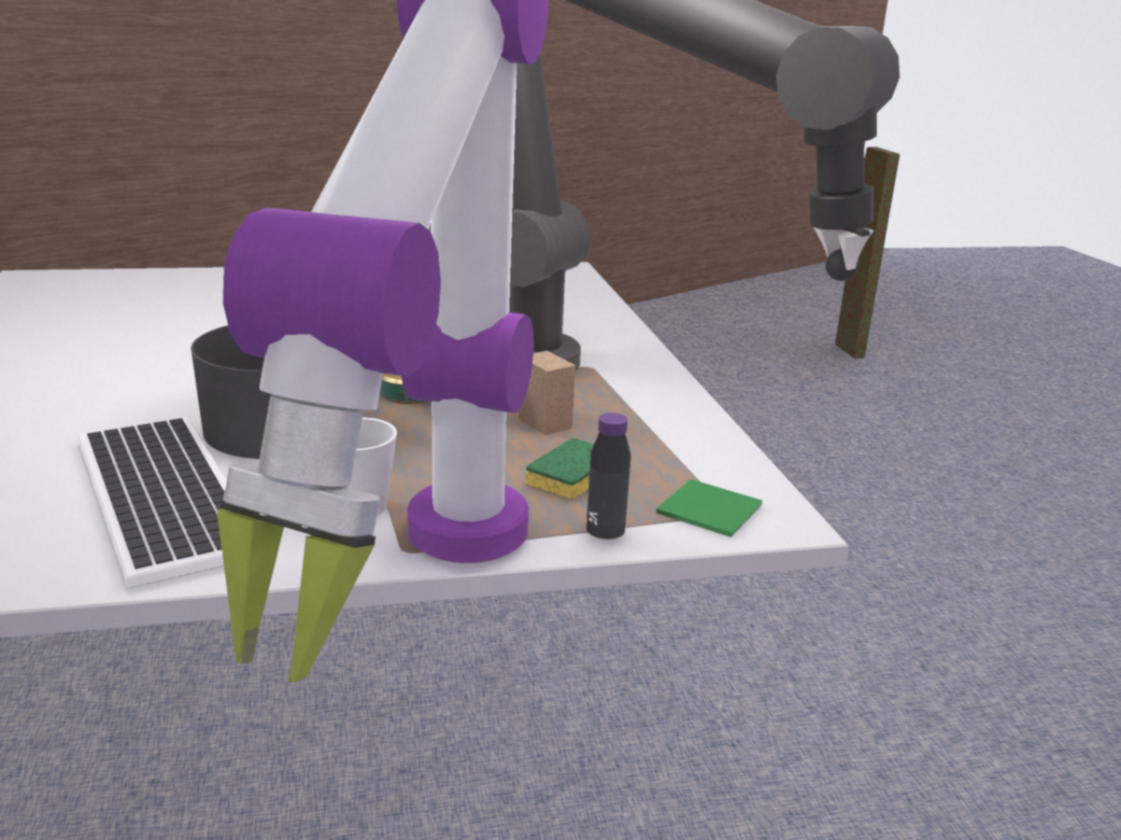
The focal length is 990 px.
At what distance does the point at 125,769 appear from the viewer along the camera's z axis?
193.3 centimetres

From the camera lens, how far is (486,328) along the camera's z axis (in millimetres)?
929

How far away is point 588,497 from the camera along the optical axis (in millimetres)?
1050

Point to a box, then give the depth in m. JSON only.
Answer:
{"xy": [549, 394], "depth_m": 1.271}

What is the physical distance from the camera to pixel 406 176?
0.66m

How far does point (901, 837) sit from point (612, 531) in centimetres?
119.7

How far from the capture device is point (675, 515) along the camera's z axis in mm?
1096

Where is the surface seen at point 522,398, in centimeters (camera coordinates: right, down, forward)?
(-3.8, -2.2, 98.9)

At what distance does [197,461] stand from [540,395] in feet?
1.39

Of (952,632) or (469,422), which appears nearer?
(469,422)

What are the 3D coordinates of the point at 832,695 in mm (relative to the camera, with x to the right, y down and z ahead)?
(611, 620, 2227)

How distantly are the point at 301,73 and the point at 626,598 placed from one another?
2.20 m

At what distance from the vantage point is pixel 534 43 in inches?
33.96

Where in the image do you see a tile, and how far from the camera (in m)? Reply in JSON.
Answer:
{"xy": [710, 507], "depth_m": 1.115}

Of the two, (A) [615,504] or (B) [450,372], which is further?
(A) [615,504]

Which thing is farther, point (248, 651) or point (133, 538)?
point (133, 538)

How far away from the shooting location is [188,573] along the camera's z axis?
37.75 inches

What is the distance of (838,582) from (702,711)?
0.69 metres

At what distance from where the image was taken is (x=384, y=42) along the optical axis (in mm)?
3642
